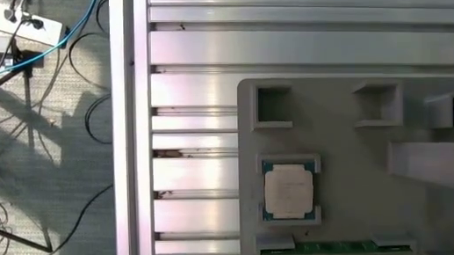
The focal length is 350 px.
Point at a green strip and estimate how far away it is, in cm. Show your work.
Location: (363, 247)
Endpoints: (263, 249), (407, 245)
Span in the image = sqrt((407 - 263)**2 + (249 - 245)**2) = 144 px
Actual span ~ 13.0 cm
Depth = focal length * actual span / span in the image = 350 * 13.0 / 144 = 31.6 cm
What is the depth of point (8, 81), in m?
1.11
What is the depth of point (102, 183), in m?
1.14
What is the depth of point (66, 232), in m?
1.15
